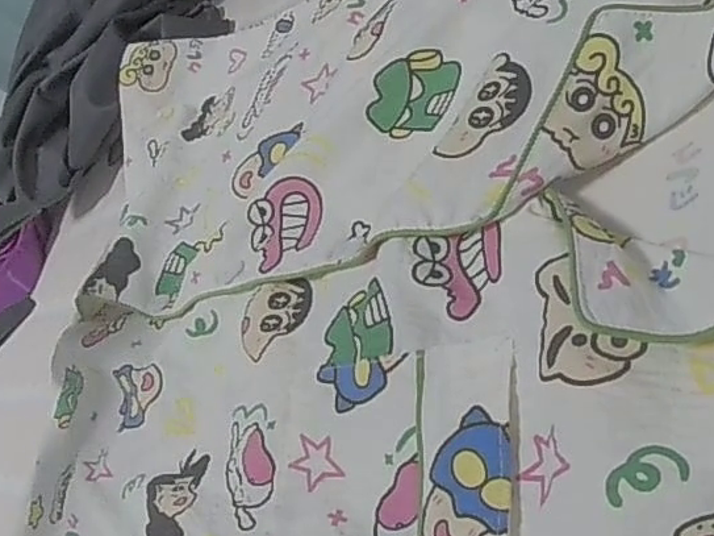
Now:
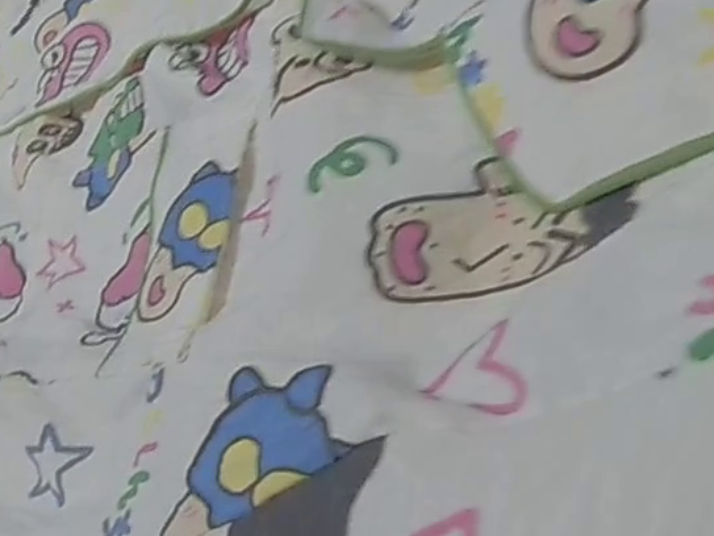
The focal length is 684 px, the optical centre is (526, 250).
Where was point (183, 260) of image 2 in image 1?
[467, 511]
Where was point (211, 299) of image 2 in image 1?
out of view
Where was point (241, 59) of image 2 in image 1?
[487, 274]
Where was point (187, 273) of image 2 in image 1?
[476, 529]
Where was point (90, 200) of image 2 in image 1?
[339, 402]
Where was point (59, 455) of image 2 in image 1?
out of view
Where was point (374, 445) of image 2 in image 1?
out of view
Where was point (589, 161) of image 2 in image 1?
out of view
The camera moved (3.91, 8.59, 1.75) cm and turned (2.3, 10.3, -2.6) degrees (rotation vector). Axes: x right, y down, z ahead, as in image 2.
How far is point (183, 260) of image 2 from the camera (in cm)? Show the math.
Same point in image 1: (467, 511)
Lens distortion: too large to triangulate
Depth ≈ 18.1 cm
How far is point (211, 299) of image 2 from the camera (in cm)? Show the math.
Same point in image 1: out of view, so can't triangulate
Depth ≈ 16.2 cm
